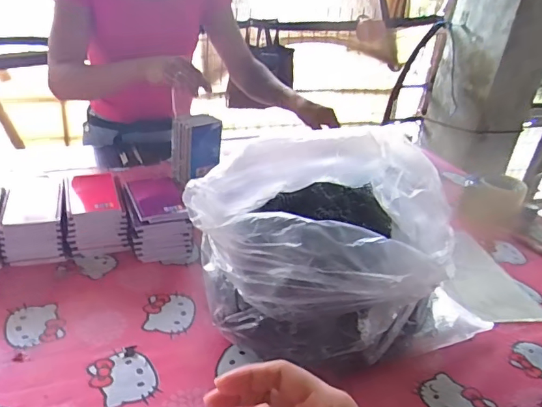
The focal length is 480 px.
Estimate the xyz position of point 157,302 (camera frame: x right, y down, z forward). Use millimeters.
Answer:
(-167, 146, 689)

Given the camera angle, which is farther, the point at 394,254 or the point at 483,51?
the point at 483,51

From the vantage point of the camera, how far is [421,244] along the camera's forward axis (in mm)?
683

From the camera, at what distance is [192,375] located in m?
0.582

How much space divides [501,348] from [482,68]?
69.75 inches

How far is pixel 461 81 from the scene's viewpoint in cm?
228.6

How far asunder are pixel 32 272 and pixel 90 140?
62.9 centimetres

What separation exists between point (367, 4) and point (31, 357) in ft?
6.676

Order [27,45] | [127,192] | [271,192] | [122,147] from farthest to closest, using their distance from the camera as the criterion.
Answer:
[27,45]
[122,147]
[127,192]
[271,192]

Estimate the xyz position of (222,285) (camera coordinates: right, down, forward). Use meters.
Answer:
(-0.066, 0.110, 0.639)

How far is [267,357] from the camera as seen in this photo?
597mm

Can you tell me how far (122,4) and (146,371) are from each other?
873 millimetres

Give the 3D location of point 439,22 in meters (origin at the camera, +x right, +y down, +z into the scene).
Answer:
(0.758, -0.818, 2.221)

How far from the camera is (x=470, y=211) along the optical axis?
1109mm

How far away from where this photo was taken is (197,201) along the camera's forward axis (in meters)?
0.635

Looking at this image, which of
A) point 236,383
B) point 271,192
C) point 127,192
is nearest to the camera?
point 236,383

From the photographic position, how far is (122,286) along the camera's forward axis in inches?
27.84

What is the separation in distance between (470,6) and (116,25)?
180.0 centimetres

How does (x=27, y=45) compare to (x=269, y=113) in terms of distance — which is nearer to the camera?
(x=27, y=45)

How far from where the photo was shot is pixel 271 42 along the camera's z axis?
75.56 inches

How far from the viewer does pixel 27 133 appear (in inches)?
64.83

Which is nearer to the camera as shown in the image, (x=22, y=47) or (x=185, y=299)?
(x=185, y=299)

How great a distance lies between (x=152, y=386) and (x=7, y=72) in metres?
1.379
